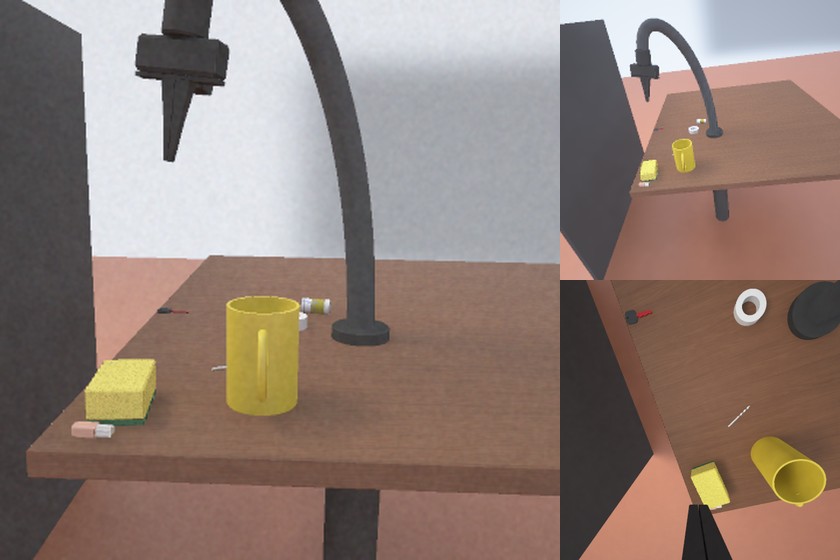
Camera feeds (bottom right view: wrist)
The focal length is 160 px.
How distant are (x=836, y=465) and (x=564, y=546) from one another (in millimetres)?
688

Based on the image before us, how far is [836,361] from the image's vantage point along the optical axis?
33.8 centimetres

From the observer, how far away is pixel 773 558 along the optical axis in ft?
4.05

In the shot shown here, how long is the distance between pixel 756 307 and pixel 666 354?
7.76 inches

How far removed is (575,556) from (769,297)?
76.2 cm

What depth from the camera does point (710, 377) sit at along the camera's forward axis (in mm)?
343

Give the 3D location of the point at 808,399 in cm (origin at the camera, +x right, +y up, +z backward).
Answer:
(22.5, 4.3, -35.4)

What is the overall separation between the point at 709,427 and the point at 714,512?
0.23 metres

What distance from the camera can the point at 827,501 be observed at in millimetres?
1130

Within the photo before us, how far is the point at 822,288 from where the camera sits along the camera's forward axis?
29.4cm

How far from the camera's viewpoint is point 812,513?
1152mm

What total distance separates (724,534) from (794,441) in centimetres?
115.7

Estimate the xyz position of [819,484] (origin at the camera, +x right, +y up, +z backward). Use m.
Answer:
(0.192, -0.106, -0.276)

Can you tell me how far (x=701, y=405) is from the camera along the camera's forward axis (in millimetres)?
355

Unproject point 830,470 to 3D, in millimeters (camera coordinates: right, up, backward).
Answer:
(292, -114, -387)

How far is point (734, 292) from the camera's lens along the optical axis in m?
0.31

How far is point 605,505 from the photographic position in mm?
530
